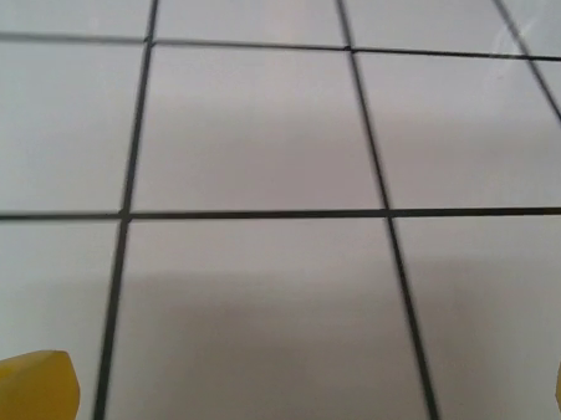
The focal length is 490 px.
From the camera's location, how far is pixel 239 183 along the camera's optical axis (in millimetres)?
195

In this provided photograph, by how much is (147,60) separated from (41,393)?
0.178 m

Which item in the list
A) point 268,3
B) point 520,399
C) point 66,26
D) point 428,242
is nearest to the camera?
point 520,399

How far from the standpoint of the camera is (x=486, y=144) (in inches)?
8.67

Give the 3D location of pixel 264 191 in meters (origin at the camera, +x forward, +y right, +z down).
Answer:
(0.194, -0.006, -0.007)

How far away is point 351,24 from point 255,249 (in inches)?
5.83

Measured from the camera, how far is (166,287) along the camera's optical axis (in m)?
0.169

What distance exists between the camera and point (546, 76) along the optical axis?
253mm

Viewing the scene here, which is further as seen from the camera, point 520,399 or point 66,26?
point 66,26

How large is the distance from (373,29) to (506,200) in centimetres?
11.9

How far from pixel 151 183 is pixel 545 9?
26.0 cm

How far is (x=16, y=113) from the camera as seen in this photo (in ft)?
0.676

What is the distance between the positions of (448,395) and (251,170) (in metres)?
0.109

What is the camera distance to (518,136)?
226mm

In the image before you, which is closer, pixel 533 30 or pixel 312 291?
pixel 312 291

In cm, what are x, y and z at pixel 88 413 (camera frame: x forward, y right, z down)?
(14.6, -5.5, 5.9)

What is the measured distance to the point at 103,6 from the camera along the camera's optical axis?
0.251 meters

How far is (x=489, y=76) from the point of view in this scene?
248 mm

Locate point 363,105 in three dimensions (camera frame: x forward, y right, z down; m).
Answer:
(0.227, 0.039, -0.049)

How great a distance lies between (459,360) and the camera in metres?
0.163

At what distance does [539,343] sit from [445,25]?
0.182 metres

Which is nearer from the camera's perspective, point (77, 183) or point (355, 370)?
point (355, 370)

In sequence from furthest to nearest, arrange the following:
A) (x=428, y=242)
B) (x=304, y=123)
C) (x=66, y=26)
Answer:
1. (x=66, y=26)
2. (x=304, y=123)
3. (x=428, y=242)
